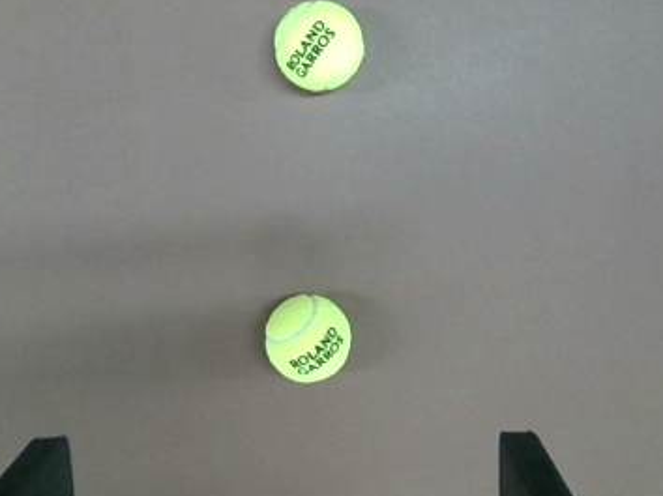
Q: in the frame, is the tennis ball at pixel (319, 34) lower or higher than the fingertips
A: Higher.
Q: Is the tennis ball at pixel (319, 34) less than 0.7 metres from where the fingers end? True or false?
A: True.
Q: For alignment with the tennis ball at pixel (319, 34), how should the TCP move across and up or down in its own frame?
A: Right 0.004 metres, then up 0.124 metres.
